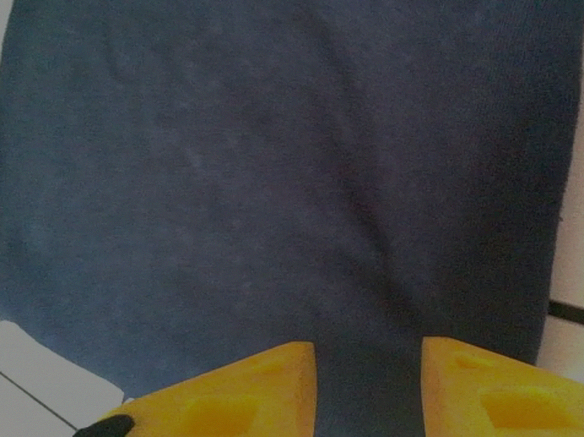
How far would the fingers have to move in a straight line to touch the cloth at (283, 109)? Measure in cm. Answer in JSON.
{"estimate_cm": 9.4}
